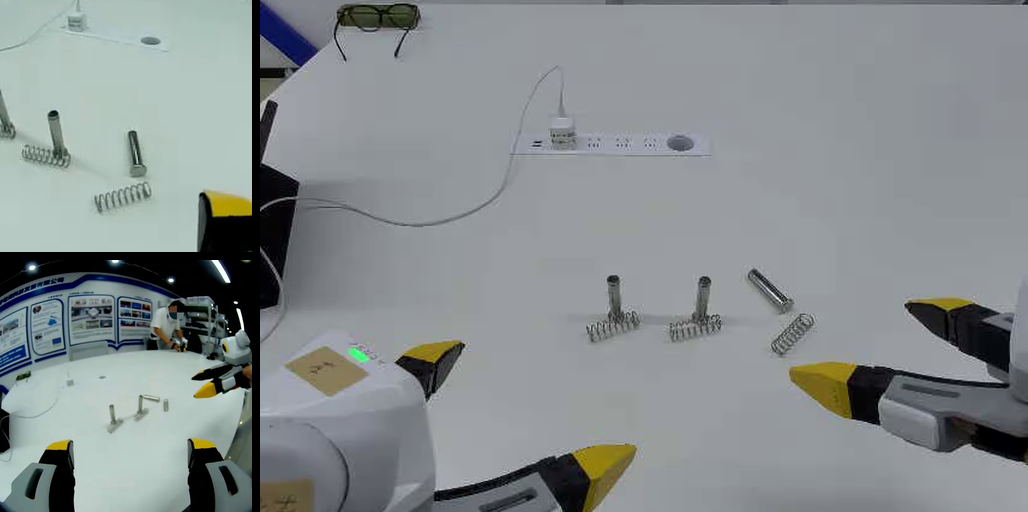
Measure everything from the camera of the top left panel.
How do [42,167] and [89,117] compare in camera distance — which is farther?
[89,117]

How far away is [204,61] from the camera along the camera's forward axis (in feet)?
1.470

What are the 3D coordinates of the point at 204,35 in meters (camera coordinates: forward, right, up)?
(0.541, 0.180, 0.193)

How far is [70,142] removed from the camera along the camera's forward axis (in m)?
0.297

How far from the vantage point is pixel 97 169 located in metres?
0.270

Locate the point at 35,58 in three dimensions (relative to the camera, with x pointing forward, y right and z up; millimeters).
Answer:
(450, -167, 122)

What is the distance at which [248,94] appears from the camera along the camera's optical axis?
37.3cm

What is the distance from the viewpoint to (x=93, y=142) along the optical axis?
11.78 inches

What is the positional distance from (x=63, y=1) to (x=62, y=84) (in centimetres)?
49.3

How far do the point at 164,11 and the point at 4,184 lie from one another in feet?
1.977

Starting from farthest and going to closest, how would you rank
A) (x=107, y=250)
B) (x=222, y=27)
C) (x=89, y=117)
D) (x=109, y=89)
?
1. (x=222, y=27)
2. (x=109, y=89)
3. (x=89, y=117)
4. (x=107, y=250)

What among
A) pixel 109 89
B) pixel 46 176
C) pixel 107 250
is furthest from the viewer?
pixel 109 89

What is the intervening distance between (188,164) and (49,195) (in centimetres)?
14.6

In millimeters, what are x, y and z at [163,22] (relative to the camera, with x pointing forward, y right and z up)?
(591, 95, 243)

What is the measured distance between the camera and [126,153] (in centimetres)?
28.9

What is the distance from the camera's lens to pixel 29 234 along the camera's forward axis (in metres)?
0.209

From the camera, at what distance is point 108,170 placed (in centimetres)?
26.9

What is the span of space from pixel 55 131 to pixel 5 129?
9.5 centimetres

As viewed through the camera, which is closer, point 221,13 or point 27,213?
point 27,213

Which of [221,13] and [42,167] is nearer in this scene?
[42,167]

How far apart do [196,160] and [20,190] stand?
18.7 cm

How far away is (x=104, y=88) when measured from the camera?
0.381m

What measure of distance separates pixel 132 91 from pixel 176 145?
11.8 centimetres
